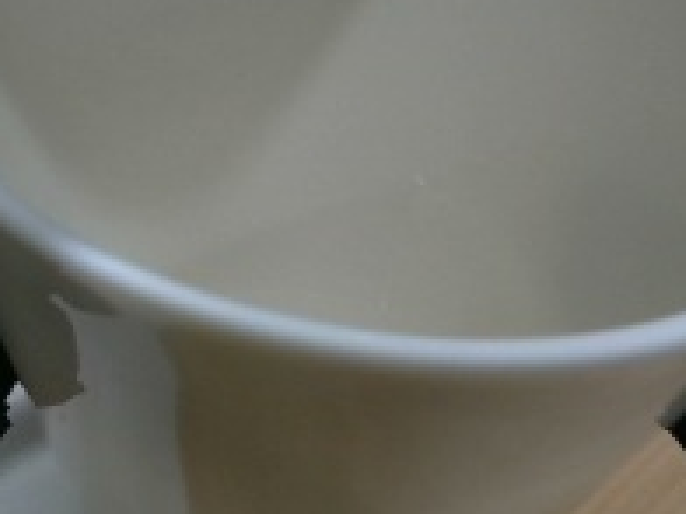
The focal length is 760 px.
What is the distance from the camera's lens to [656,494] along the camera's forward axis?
206mm

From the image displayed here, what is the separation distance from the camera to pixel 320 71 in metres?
0.119

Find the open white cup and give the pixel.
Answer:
(400, 229)

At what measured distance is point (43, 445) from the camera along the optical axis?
18.4cm

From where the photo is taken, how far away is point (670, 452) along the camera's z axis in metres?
0.215

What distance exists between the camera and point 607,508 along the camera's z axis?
0.202 meters

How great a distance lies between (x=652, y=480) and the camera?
20.9 centimetres
